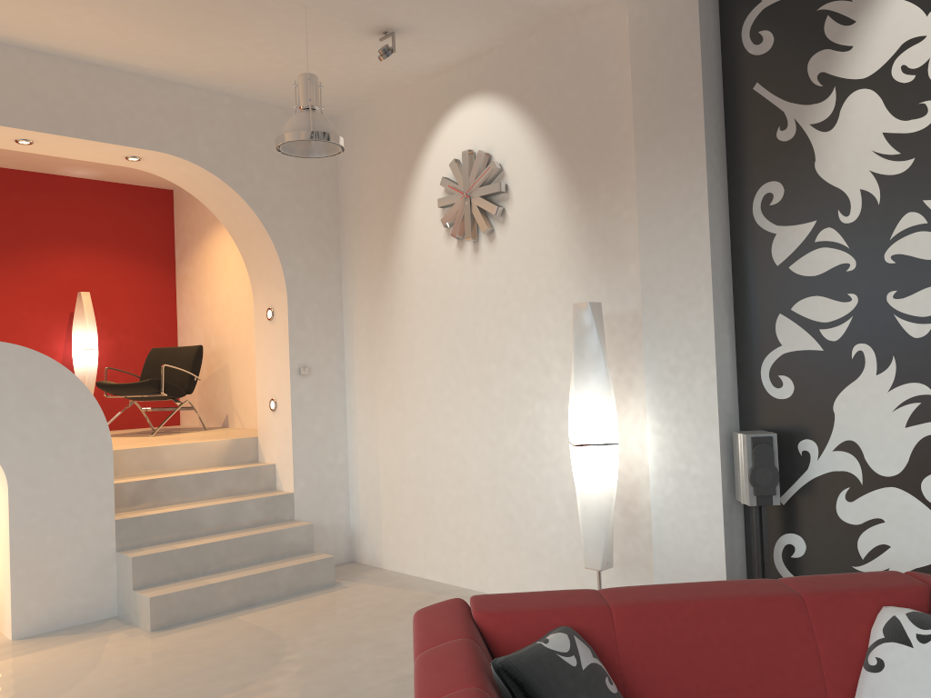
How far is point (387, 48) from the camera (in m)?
4.78
